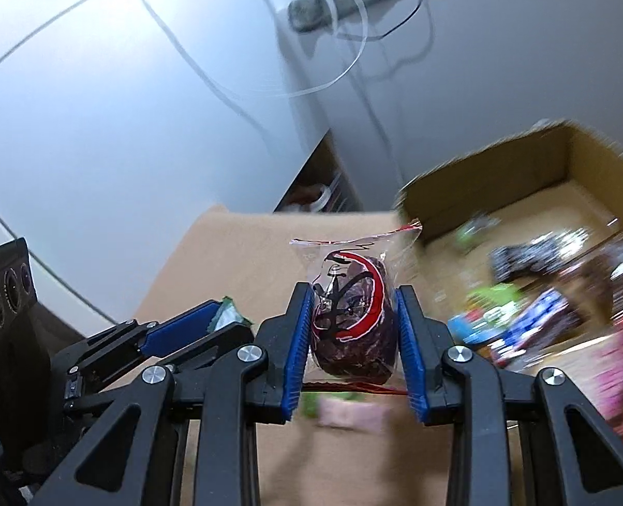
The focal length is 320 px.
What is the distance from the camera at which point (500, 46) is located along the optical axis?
387 mm

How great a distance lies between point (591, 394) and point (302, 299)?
0.445 feet

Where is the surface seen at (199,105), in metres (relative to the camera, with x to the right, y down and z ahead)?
(-0.189, -0.232, 0.458)

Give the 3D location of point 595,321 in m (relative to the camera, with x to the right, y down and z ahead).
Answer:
(0.165, 0.049, 0.131)

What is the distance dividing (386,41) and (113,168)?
0.517 meters

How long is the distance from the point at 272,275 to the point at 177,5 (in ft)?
1.507

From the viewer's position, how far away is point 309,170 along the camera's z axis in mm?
824

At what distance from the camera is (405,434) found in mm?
169

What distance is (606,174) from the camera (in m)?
0.152

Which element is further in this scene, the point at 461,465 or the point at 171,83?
the point at 171,83

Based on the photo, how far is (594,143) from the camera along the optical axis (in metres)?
0.153

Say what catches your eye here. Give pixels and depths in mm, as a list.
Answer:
- box [529, 175]: 206 mm
- dark snack bag [355, 330]: 99 mm

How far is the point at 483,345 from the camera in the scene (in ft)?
0.516

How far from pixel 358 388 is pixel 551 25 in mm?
584

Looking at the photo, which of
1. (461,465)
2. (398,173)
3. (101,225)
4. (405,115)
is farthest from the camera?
(398,173)

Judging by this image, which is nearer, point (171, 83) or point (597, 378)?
point (597, 378)

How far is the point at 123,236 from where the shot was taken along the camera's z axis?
1.287ft

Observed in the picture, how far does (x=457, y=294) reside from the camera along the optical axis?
20.3 centimetres
